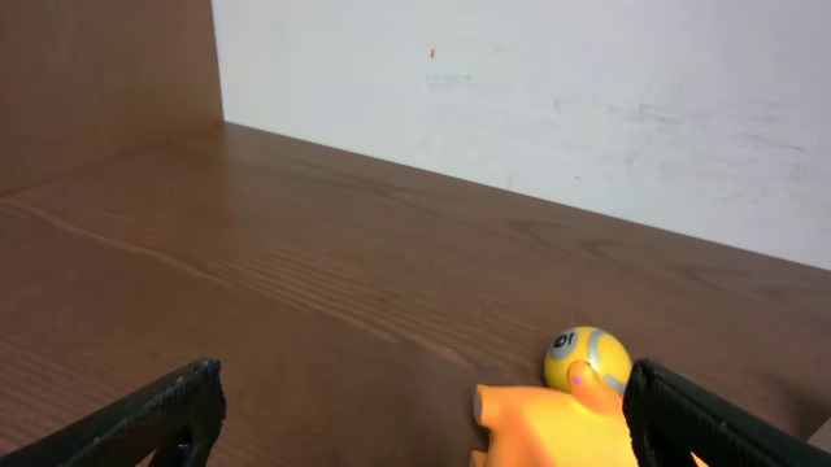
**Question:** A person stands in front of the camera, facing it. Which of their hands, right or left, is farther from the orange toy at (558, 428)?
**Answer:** Right.

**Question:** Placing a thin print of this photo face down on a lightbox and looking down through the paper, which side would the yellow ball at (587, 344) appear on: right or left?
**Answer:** Left.

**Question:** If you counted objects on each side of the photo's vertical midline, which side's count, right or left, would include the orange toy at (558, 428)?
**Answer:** Right.

